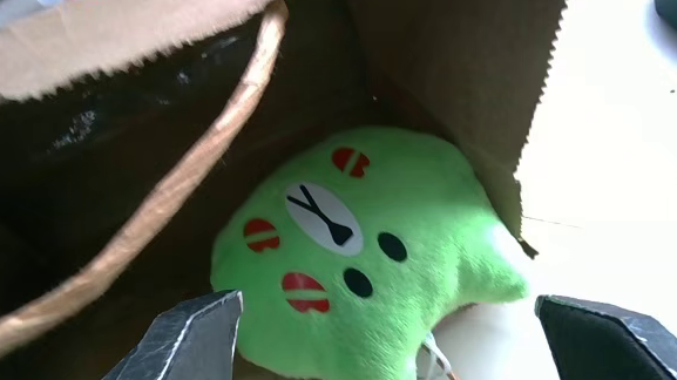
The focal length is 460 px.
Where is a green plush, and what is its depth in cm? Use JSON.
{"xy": [374, 236], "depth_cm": 14.8}
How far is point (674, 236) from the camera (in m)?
0.201
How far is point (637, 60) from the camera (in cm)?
27.3
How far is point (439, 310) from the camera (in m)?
0.143
